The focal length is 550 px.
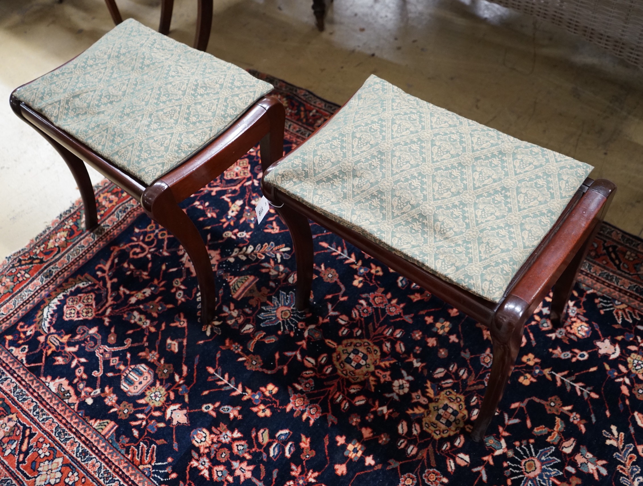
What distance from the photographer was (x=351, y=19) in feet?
8.23

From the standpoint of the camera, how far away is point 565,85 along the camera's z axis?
2.13 meters

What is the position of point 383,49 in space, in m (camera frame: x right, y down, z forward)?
(0.27, -0.84, 2.37)

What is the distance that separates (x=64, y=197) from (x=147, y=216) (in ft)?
1.20

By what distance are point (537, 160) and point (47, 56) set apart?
229 centimetres

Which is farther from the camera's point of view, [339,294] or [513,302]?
[339,294]

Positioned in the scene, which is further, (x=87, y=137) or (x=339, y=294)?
(x=339, y=294)

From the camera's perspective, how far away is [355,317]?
160 cm

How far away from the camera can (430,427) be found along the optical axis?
54.8 inches

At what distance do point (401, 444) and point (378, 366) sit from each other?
218 mm

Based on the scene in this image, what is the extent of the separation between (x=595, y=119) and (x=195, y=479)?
181 cm

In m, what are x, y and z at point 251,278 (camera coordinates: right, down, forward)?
(-0.22, 0.11, 1.71)

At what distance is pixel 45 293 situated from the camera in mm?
1724

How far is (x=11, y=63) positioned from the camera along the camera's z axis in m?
2.51

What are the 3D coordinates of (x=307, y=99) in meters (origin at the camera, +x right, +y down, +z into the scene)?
(-0.05, -0.57, 2.17)

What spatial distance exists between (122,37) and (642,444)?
68.8 inches

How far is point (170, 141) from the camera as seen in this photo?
1319mm

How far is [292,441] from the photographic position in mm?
1393

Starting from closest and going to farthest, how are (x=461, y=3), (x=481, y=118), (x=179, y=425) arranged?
(x=179, y=425)
(x=481, y=118)
(x=461, y=3)

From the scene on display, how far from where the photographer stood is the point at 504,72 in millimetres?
2209

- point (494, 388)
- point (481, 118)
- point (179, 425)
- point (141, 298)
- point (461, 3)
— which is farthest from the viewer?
point (461, 3)

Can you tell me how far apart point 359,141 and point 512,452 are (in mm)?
840

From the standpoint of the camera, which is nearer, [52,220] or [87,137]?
[87,137]
